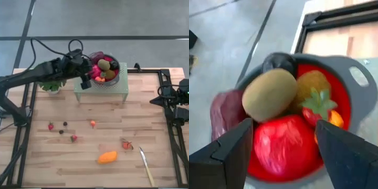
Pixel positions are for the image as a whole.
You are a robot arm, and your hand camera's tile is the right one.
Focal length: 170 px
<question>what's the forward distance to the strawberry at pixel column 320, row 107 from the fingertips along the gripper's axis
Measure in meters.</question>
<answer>0.072 m.</answer>
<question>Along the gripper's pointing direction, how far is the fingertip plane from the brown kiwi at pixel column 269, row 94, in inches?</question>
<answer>3.5 in.</answer>
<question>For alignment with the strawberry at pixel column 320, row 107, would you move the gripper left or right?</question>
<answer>Right.</answer>
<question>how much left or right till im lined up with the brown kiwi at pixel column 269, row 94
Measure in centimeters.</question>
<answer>Left 1.1 cm.</answer>
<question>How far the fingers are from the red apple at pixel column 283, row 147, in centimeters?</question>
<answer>8.0 cm.</answer>
